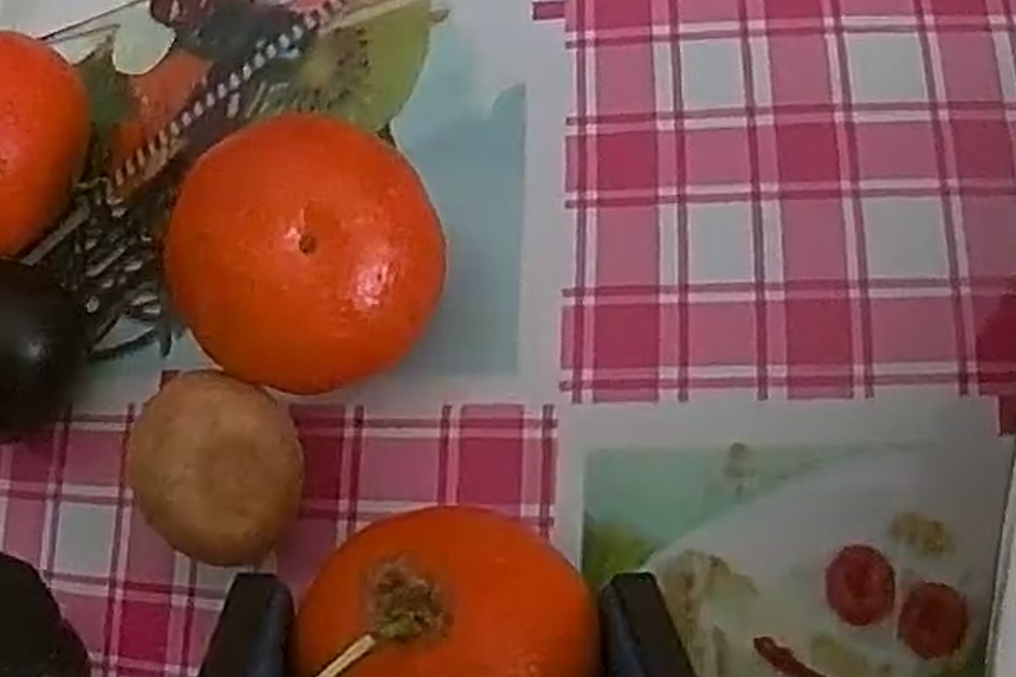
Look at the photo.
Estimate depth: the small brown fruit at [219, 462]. 12.9 cm
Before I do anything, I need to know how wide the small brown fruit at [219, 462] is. 2.4 cm
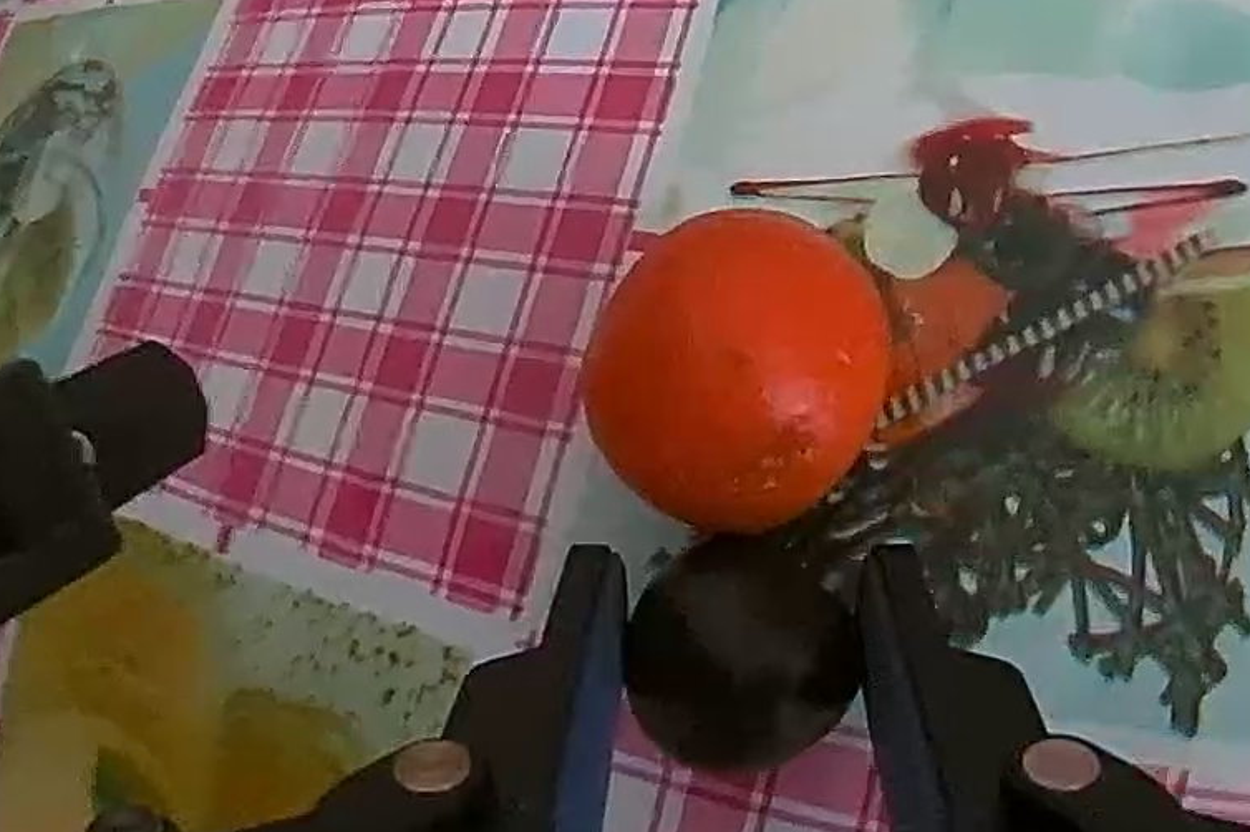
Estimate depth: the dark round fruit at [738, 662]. 10.8 cm
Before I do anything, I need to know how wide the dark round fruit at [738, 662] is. 2.7 cm
